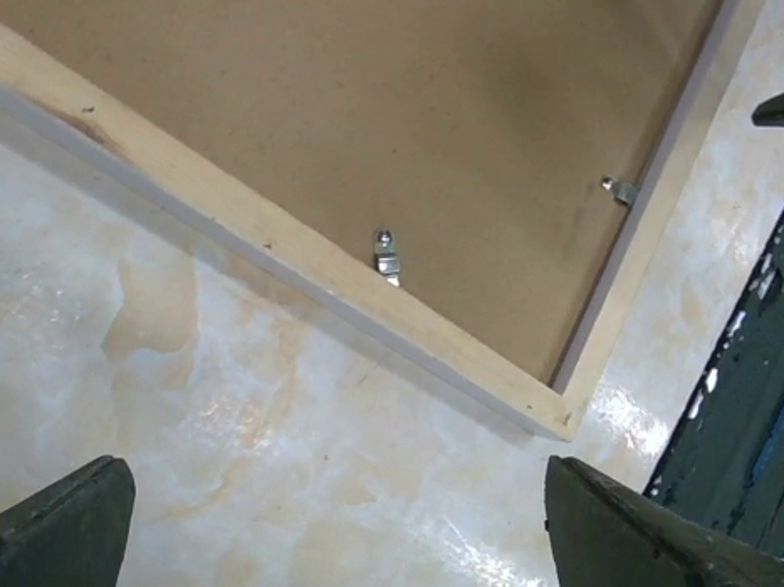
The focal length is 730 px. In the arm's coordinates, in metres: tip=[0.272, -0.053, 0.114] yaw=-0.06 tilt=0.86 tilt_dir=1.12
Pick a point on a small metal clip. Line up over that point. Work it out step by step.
Small metal clip: at (386, 260)
Where the gripper would land: (210, 415)
Gap right in the image ≈ 0.061 m
Gap up in the image ≈ 0.053 m
Image right, in the arm's axes = (cos(yaw), sin(yaw)) = (cos(-0.06), sin(-0.06)) = (0.998, -0.060)
Image up, in the arm's axes = (-sin(yaw), cos(yaw)) = (0.060, 0.998)
Move = gap right × image right + gap up × image up = 0.061 × (0.998, -0.060) + 0.053 × (0.060, 0.998) = (0.064, 0.049) m
New position = tip + move = (0.272, -0.053) + (0.064, 0.049) = (0.336, -0.004) m
Distance to move = √(0.064² + 0.049²) = 0.081 m
Lined up to begin with (within 0.02 m)? 0.081 ≥ 0.02, so no
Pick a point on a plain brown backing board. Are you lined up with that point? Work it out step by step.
Plain brown backing board: at (427, 109)
Where the gripper would land: (210, 415)
Gap right in the image ≈ 0.081 m
Gap up in the image ≈ 0.109 m
Image right, in the arm's axes = (cos(yaw), sin(yaw)) = (cos(-0.06), sin(-0.06)) = (0.998, -0.060)
Image up, in the arm's axes = (-sin(yaw), cos(yaw)) = (0.060, 0.998)
Move = gap right × image right + gap up × image up = 0.081 × (0.998, -0.060) + 0.109 × (0.060, 0.998) = (0.087, 0.104) m
New position = tip + move = (0.272, -0.053) + (0.087, 0.104) = (0.359, 0.051) m
Distance to move = √(0.087² + 0.104²) = 0.136 m
Lined up (within 0.02 m)? 0.136 ≥ 0.02, so no
